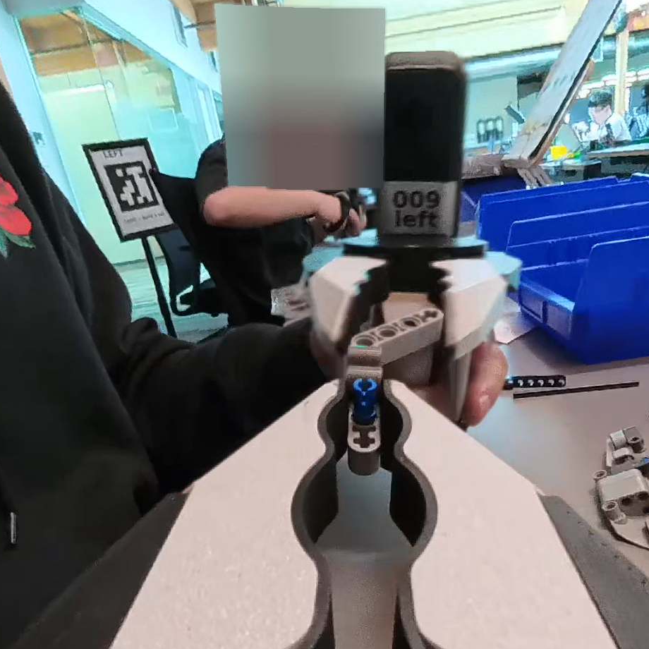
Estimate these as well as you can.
<question>I'm trying to tell which is farther from the camera, the grey bent beam at (x=396, y=331) or pixel (x=412, y=80).</question>
<answer>Pixel (x=412, y=80)</answer>
<question>Depth to pixel (x=312, y=565), please. (Unit: m)</question>
<answer>0.076 metres</answer>
<question>What depth does the camera see pixel (x=542, y=333) at, in m?</question>
<answer>0.590 metres</answer>
<question>depth from camera for pixel (x=331, y=421)
(Unit: m)</question>
<answer>0.117 metres</answer>
<question>Compare the depth of pixel (x=646, y=522) and pixel (x=165, y=220); which is closer to the camera?</question>
<answer>Pixel (x=646, y=522)</answer>
<question>How far is pixel (x=318, y=236) from where the picture was taken, in m?</question>
<answer>1.506 metres</answer>
<question>Can you estimate how far pixel (x=331, y=421) is from the grey bent beam at (x=396, y=331), in m?</question>
<answer>0.044 metres</answer>
